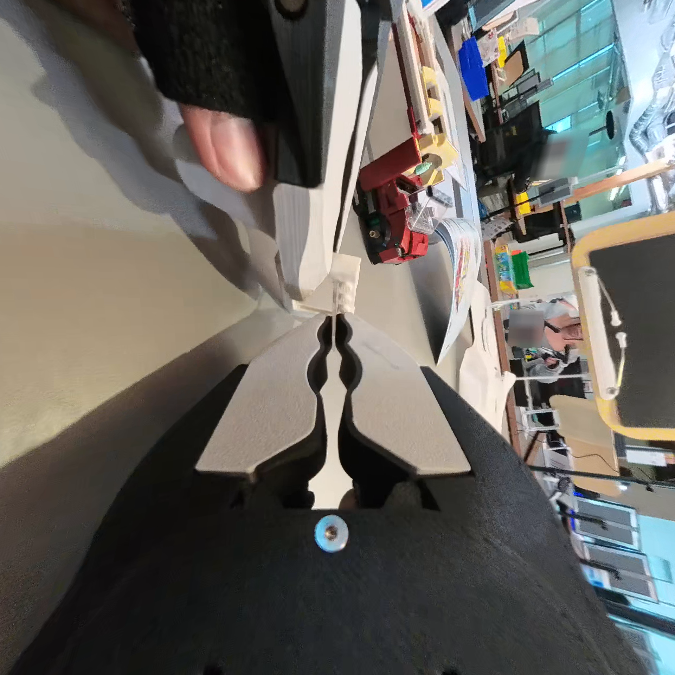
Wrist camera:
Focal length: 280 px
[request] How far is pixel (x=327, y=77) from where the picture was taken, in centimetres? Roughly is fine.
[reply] 6
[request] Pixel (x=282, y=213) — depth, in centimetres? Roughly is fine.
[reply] 9
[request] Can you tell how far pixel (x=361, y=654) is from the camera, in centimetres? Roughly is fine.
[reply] 4
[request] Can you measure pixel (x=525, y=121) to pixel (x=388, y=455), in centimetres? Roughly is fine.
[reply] 445
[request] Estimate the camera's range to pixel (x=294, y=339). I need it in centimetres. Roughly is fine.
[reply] 11
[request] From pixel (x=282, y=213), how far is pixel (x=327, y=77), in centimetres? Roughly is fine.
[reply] 4
